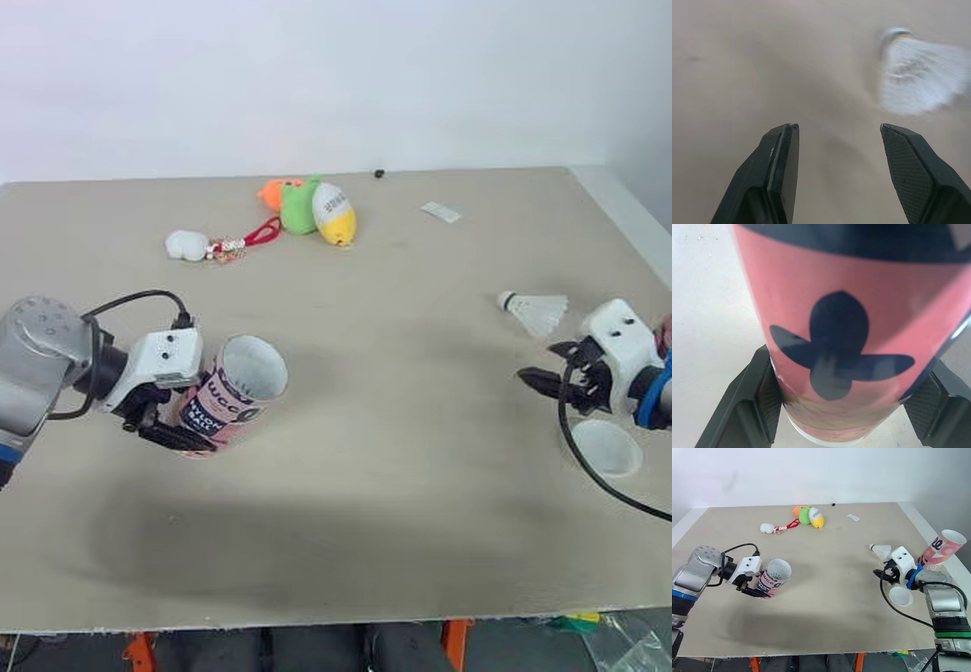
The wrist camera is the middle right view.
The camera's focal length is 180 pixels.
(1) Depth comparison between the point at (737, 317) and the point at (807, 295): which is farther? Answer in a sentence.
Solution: Of the point at (737, 317) and the point at (807, 295), the more remote from the camera is the point at (737, 317).
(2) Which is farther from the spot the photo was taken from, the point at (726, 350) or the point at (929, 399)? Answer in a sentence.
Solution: Of the two, the point at (726, 350) and the point at (929, 399), the farther is the point at (726, 350).
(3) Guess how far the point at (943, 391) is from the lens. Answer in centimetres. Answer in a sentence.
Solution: The estimated depth of the point at (943, 391) from the camera is 5.9 cm.
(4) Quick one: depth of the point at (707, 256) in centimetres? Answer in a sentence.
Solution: Looking through the camera, the point at (707, 256) is about 14.3 cm away.
